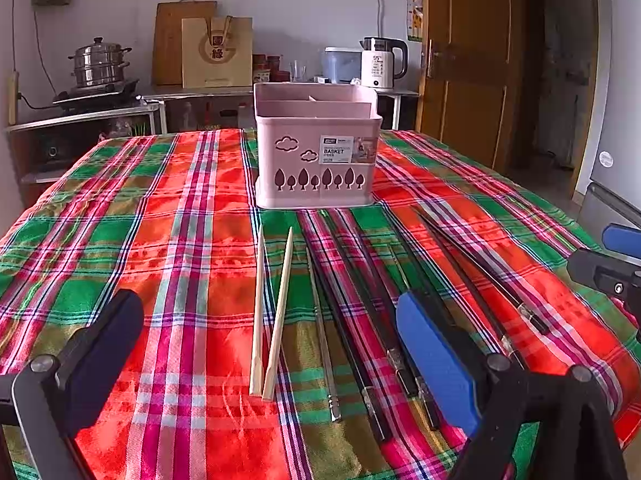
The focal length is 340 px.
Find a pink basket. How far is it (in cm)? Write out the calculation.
Location: (316, 147)
Endpoints: (257, 146), (377, 146)
Size in the image = 377 − 257 = 120 px
Physical size ≈ 14.0 cm
Distance from the camera = focal length × physical size / size in the image = 340 × 14.0 / 120 = 39.7 cm
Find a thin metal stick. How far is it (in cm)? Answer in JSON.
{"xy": [322, 336], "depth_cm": 22.1}
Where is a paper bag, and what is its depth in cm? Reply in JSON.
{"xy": [216, 52], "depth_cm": 136.3}
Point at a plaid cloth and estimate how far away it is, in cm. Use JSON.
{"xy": [187, 199], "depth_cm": 41.6}
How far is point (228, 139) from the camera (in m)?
0.670
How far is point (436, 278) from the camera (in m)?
0.276
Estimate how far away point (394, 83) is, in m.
1.479
